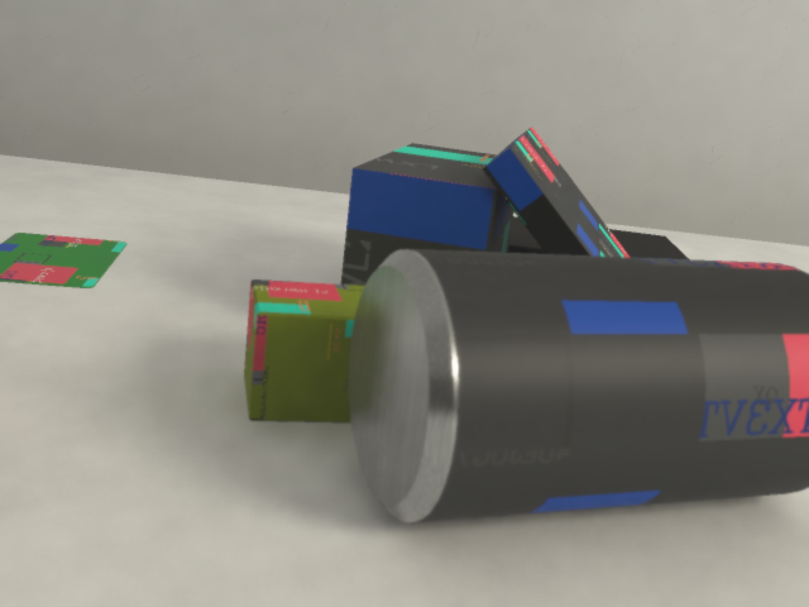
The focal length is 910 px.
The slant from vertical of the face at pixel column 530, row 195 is 0 degrees.
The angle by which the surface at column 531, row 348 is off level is 54 degrees.
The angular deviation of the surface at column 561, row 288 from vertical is 64 degrees.
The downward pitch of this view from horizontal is 16 degrees.
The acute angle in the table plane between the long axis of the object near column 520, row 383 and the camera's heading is 68 degrees.
